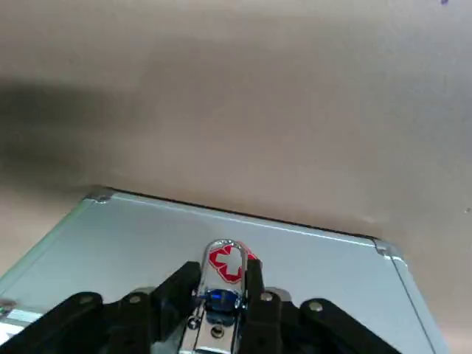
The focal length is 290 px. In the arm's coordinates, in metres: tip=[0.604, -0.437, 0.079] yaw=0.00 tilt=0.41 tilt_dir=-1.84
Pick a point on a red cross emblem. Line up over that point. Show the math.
Red cross emblem: at (220, 256)
Where the gripper would land: (222, 273)
Error right in the image: about -0.005 m
Error up in the image: about -0.006 m, ignoring height (the point only appears above the landing spot because of the viewpoint)
Image right, in the arm's axes = (cos(yaw), sin(yaw)) = (cos(0.00), sin(0.00)) = (1.000, 0.000)
Image up, in the arm's axes = (-sin(yaw), cos(yaw)) = (0.000, 1.000)
Move = error right * image right + error up * image up = -0.005 * (1.000, 0.000) + (-0.006) * (0.000, 1.000) = (-0.005, -0.006) m
Goal = tip + move = (0.604, -0.437) + (-0.005, -0.006) = (0.599, -0.443) m
Distance to move = sqrt((-0.005)^2 + (-0.006)^2) = 0.008 m
Lined up before the move (within 0.02 m)? 0.008 < 0.02, so yes
